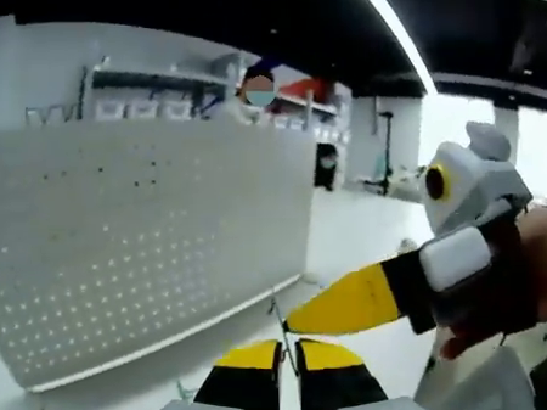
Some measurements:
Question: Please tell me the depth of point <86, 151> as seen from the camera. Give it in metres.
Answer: 0.258 metres.

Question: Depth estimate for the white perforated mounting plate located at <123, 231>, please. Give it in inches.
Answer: 12.4 inches, roughly.

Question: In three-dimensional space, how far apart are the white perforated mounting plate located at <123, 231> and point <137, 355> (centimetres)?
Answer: Best guess: 21.8 centimetres.

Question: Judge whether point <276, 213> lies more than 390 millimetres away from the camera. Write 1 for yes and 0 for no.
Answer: 1

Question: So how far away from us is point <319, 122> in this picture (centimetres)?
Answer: Depth: 437.7 centimetres.

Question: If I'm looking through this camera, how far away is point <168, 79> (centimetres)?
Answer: It's about 225.8 centimetres away.

